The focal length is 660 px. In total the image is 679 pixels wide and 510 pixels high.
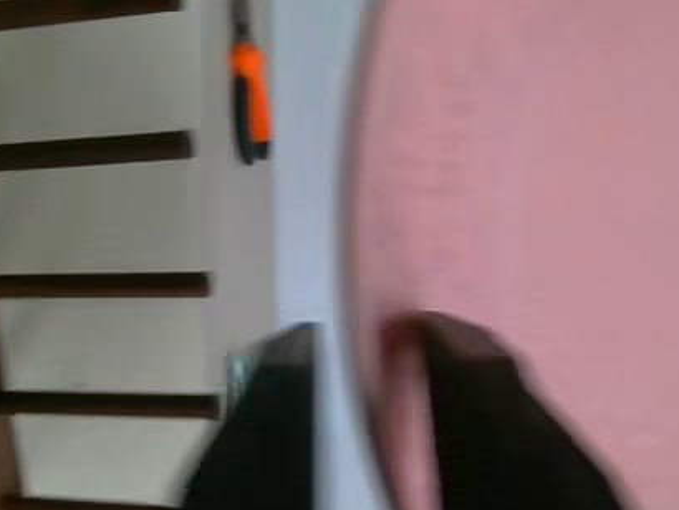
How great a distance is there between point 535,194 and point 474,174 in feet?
0.054

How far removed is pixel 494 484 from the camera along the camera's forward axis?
6.7 centimetres

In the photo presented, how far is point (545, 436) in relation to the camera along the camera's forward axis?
0.071 meters

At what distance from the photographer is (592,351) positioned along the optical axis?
0.127m

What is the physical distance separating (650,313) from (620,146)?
0.110 ft

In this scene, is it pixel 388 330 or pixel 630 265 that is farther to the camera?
pixel 630 265

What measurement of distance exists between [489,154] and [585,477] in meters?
0.061

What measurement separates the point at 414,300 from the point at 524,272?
0.101 ft

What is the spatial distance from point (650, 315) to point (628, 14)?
2.25 inches

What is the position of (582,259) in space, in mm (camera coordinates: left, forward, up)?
(-46, 126, -1)

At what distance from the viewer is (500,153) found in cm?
11.6

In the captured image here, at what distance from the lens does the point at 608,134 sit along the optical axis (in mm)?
127

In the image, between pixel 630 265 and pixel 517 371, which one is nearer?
pixel 517 371

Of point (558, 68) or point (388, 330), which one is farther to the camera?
point (558, 68)

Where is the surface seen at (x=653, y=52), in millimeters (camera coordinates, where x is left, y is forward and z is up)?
(-59, 130, 38)

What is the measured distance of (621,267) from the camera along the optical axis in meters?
0.130

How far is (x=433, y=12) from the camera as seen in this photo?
99mm

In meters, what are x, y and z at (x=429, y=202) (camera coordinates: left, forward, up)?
(-0.014, 0.104, 0.008)

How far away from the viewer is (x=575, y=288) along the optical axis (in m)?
0.126

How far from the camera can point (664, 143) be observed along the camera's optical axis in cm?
13.3

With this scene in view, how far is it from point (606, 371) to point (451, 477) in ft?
0.225
